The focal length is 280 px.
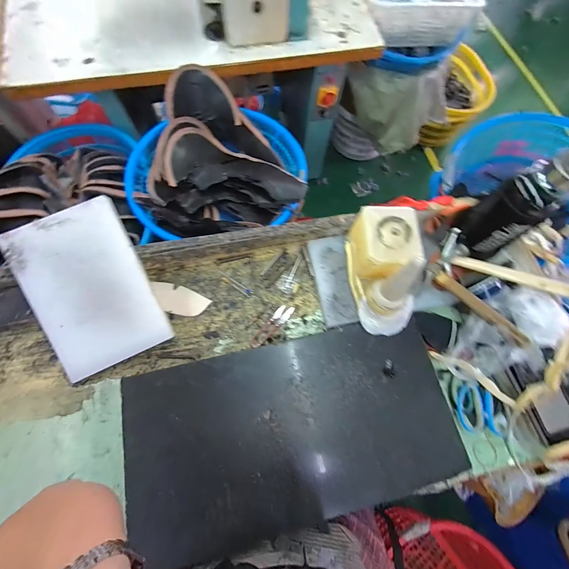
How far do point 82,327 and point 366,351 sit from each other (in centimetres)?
55.2

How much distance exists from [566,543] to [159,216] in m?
1.318

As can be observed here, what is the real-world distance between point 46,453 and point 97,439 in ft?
0.296

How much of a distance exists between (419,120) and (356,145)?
13.01 inches

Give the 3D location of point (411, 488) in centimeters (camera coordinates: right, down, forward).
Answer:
(22.7, 36.3, 49.7)

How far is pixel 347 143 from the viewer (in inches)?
59.66

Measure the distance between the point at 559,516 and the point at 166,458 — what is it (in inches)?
37.83

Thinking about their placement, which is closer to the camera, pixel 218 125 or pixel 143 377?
pixel 143 377

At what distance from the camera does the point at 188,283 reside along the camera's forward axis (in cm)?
62.3

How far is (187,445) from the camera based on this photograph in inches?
19.47

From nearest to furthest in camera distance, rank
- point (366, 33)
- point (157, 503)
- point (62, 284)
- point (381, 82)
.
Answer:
point (157, 503)
point (62, 284)
point (366, 33)
point (381, 82)

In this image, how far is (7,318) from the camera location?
0.556 m

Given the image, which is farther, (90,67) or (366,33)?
(366,33)

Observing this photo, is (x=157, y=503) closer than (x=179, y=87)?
Yes

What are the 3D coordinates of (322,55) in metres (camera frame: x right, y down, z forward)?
(0.127, -0.764, 0.930)

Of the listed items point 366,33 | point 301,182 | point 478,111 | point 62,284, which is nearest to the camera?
point 62,284

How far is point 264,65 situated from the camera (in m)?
0.889

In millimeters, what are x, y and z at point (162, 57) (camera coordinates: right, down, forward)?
(-390, -727, 893)

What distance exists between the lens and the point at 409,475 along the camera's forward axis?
0.499m

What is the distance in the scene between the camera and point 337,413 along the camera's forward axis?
52.3 centimetres

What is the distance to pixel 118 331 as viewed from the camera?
1.780 feet

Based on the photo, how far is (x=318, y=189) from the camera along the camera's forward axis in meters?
1.580

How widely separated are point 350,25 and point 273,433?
4.125 ft
